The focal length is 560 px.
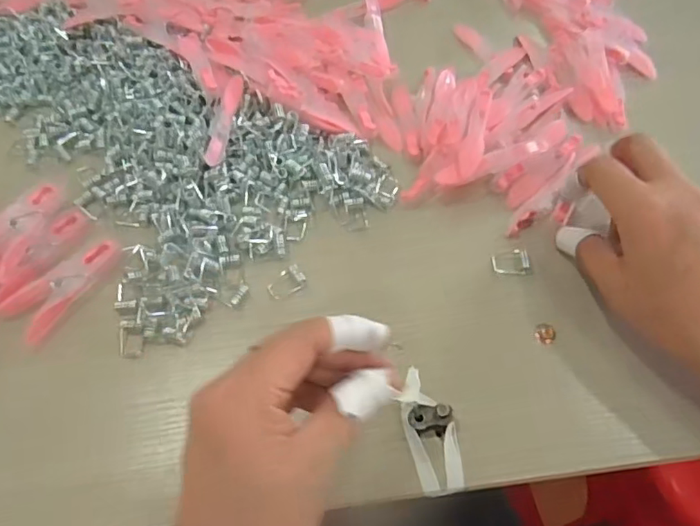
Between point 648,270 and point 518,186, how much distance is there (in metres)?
0.113

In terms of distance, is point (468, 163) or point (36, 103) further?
point (36, 103)

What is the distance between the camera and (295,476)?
0.216 meters

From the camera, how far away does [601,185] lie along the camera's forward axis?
0.295 m

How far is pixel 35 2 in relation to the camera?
0.490 meters

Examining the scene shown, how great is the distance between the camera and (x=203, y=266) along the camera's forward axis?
1.124 ft

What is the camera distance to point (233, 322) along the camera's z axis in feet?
1.103

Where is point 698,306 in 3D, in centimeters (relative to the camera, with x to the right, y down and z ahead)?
(16.6, 2.1, 26.4)

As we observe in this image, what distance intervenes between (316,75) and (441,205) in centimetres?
14.2

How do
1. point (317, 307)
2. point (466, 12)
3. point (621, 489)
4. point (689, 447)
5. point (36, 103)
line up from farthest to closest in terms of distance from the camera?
point (621, 489)
point (466, 12)
point (36, 103)
point (317, 307)
point (689, 447)

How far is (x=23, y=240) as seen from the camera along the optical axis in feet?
1.140

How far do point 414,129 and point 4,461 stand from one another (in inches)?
14.06

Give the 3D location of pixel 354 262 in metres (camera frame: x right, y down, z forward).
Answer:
(0.003, 0.000, 0.360)

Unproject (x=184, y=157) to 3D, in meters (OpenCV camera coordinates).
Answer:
(-0.113, -0.072, 0.380)

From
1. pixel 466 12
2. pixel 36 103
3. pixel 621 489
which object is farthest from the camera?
pixel 621 489

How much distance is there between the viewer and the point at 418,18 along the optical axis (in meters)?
0.484

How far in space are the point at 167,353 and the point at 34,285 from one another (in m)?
0.092

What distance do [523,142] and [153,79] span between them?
274 millimetres

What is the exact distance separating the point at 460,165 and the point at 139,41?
0.275m

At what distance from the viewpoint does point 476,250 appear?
35.4 cm

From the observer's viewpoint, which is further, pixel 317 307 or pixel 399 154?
pixel 399 154

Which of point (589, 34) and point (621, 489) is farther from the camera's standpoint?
point (621, 489)

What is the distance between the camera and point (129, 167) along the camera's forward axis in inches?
15.36
